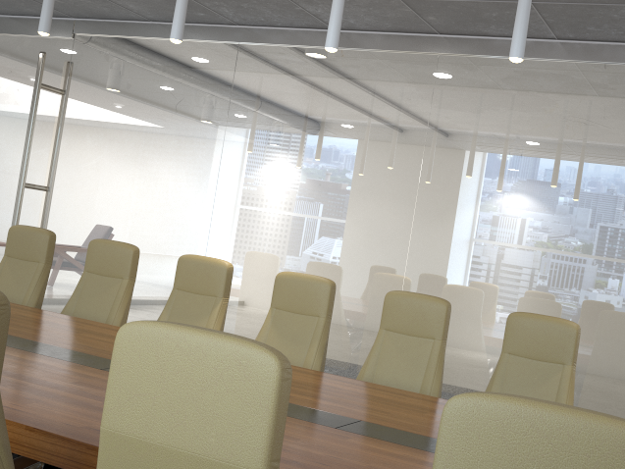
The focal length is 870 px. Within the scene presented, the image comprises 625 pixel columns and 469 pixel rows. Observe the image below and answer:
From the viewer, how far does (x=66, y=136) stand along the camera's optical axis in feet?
29.9

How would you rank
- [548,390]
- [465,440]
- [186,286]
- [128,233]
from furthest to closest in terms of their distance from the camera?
[128,233]
[186,286]
[548,390]
[465,440]

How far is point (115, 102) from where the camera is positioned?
8.84 meters

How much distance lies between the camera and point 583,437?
150 centimetres

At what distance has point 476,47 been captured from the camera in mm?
7104

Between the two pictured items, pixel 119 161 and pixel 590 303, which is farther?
pixel 119 161

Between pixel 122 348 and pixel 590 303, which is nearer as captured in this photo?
pixel 122 348

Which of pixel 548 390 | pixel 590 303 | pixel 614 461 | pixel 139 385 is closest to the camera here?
pixel 614 461

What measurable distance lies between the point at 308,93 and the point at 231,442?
6243mm

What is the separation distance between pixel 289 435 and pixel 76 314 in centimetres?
354

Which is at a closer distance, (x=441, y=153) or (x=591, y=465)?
(x=591, y=465)

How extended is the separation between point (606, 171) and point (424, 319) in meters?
2.27

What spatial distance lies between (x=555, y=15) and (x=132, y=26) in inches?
174

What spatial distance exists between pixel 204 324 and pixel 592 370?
2.94 m

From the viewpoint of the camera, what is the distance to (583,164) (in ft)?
21.8

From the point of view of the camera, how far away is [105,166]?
8.83 metres

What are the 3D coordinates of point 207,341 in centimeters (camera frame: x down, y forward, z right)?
(23, 188, -22)

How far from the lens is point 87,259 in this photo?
6544mm

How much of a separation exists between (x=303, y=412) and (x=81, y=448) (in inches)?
46.1

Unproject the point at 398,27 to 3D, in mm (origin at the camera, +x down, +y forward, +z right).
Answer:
(-1736, 7277, 726)

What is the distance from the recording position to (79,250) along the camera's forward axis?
890cm

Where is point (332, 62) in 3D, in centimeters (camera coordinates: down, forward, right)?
(-153, 775, 18)

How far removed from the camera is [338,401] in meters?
4.12
